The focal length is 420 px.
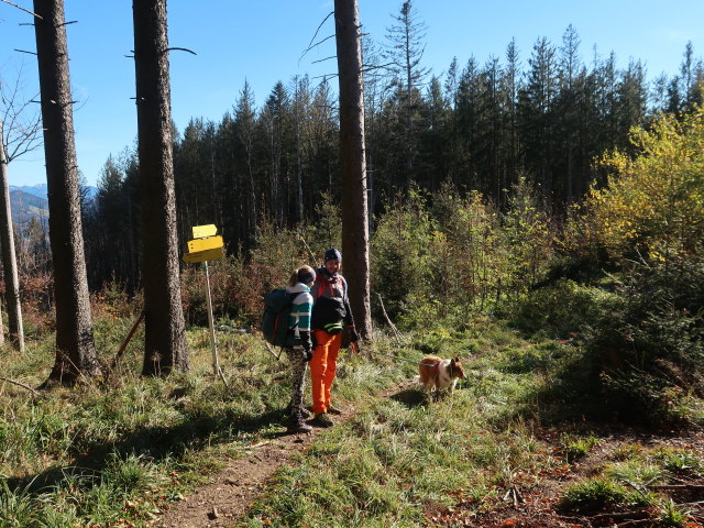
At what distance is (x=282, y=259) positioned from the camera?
14.4 meters

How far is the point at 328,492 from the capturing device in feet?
11.8

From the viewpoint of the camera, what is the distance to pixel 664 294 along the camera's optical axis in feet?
20.5

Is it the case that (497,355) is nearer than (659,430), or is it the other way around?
(659,430)

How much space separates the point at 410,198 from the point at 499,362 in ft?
27.1

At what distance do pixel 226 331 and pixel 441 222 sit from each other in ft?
29.3

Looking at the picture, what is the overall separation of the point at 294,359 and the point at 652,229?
35.5ft

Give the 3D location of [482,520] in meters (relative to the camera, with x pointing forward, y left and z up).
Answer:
(3.44, -1.07, -2.10)

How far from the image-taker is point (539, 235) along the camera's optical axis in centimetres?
1547

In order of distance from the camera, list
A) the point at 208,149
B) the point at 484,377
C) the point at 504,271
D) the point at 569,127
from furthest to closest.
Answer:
the point at 208,149, the point at 569,127, the point at 504,271, the point at 484,377

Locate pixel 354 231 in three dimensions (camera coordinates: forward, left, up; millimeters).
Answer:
(8281, -54, 639)

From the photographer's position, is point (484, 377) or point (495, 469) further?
point (484, 377)

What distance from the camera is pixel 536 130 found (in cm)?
3694

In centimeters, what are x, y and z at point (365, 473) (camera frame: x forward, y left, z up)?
(392, -13, -195)

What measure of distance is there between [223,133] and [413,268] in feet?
132

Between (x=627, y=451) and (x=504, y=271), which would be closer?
(x=627, y=451)

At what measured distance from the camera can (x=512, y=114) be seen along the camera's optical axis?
39625 millimetres

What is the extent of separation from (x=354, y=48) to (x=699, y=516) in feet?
26.7

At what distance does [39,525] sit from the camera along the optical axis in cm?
308

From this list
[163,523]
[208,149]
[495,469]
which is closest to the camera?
[163,523]

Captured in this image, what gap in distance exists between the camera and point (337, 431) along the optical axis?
16.2 ft

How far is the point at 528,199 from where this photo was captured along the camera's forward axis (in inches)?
578

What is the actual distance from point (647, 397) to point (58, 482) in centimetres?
643
